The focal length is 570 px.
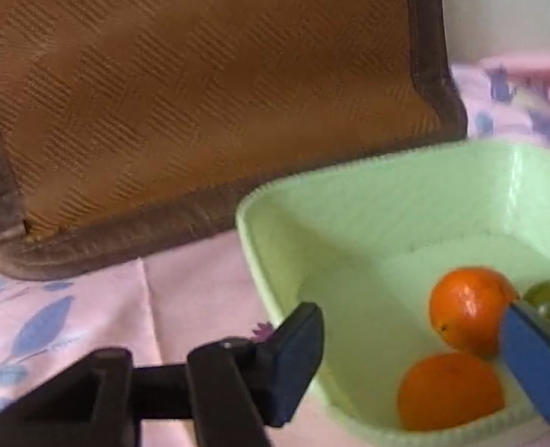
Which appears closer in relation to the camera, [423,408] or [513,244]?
[423,408]

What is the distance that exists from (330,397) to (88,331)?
162 mm

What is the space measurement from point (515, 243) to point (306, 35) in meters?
0.213

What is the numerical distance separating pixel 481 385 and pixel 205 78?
293 mm

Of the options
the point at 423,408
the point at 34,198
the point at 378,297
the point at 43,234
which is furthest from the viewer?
the point at 34,198

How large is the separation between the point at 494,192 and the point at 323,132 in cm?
16.2

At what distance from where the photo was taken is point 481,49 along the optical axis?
0.479 meters

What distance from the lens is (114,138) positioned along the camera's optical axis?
39.6 cm

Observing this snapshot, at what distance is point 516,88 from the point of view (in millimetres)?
453

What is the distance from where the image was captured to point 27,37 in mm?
348

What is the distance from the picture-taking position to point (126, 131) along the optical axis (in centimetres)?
39.6

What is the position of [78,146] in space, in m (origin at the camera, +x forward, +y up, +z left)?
(0.393, 0.052, 0.145)

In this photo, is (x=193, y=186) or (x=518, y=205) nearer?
(x=518, y=205)

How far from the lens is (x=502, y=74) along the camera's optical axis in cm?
46.8

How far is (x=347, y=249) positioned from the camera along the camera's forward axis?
11.78 inches

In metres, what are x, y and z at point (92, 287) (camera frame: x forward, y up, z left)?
(0.316, -0.037, 0.107)

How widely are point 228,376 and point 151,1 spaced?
1.068 ft

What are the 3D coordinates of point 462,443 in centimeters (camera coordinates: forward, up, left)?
(14.4, -6.2, -4.9)

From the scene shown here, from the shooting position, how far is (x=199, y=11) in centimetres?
37.0

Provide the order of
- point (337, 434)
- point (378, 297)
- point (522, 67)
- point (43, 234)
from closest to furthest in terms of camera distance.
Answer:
point (337, 434), point (378, 297), point (43, 234), point (522, 67)

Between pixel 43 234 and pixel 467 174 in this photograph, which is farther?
pixel 43 234

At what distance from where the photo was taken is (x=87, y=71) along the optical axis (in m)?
0.370

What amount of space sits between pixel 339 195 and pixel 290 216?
0.028m
